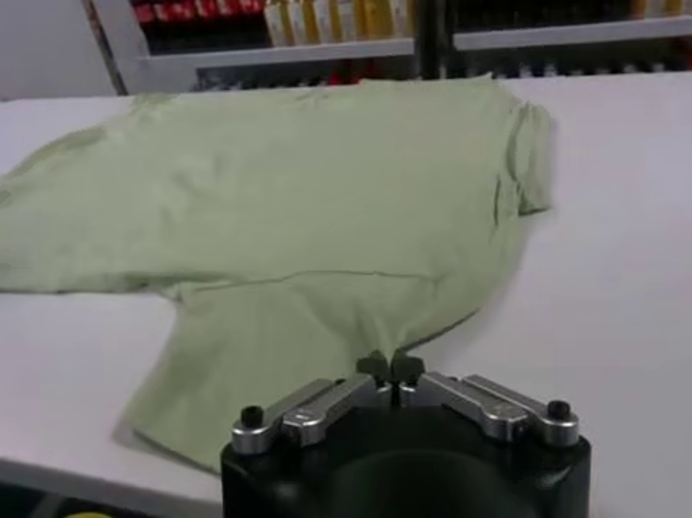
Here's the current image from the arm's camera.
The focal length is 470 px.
Question: I need the actual distance from pixel (128, 280) to pixel (169, 49), not the on-screen one.
Answer: 1.371 metres.

Question: Is pixel (128, 280) located more distant from the camera compared to pixel (13, 460)? Write 1 for yes and 0 for no.
Answer: 1

Question: From where this photo was taken, how far away is pixel (529, 313)?
Answer: 0.258 metres.

Question: Work out how far pixel (530, 64) is from pixel (529, 313).
Answer: 1.342 metres.

Question: how about pixel (169, 49), is it farther than 0.8 metres from the camera
Write 1 for yes and 0 for no.
Answer: 1

Question: Compute the norm of the vector from pixel (313, 196) to pixel (539, 76).
Answer: 1.112 metres.

Question: From the camera, how far is pixel (530, 64)?
Answer: 1.363 metres.

Question: Need depth of pixel (313, 196) from the camera.
Answer: 0.405 metres.

